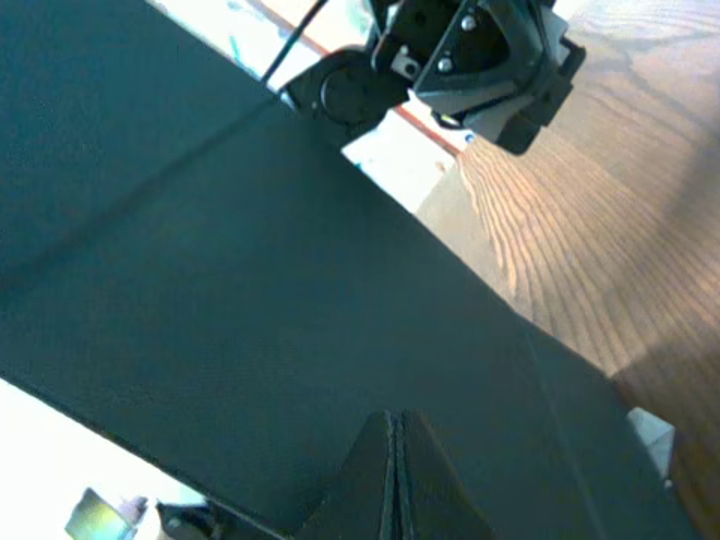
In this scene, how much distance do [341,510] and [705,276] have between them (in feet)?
1.009

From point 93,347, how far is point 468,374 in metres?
0.136

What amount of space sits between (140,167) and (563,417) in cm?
20.1

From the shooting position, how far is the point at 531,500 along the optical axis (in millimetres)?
162

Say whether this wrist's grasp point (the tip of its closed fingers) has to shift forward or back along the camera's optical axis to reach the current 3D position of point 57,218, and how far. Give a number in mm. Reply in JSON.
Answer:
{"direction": "forward", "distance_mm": 20}

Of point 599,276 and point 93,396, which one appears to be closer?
point 93,396

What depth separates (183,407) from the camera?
0.332 feet

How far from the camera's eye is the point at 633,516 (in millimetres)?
196

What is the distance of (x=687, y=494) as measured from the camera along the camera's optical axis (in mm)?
225

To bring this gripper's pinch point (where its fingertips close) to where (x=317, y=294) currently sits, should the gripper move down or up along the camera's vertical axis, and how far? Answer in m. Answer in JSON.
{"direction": "up", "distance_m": 0.026}

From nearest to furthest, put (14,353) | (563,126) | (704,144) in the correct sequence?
(14,353) < (704,144) < (563,126)

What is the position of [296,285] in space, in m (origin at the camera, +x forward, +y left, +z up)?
(0.157, 0.020, -0.005)

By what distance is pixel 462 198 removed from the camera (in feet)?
2.494

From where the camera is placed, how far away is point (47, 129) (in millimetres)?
131

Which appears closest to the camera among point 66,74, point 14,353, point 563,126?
point 14,353

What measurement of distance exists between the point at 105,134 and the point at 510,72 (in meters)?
0.147

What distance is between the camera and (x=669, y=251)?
319 millimetres

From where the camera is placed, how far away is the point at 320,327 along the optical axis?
0.489ft

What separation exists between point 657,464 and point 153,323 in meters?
0.257

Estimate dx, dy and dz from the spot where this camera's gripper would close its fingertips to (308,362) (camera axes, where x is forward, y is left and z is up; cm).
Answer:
(3.9, 1.9, 0.9)

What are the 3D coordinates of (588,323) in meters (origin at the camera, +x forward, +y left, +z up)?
(0.351, -0.170, -0.040)

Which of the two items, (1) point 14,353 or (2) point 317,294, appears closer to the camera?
(1) point 14,353

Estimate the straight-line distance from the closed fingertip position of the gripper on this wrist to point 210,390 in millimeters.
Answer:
42

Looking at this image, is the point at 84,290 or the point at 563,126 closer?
the point at 84,290

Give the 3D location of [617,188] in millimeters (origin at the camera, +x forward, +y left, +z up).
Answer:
(413, -227, 72)

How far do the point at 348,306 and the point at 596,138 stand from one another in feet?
1.439

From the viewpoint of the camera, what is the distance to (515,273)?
1.602ft
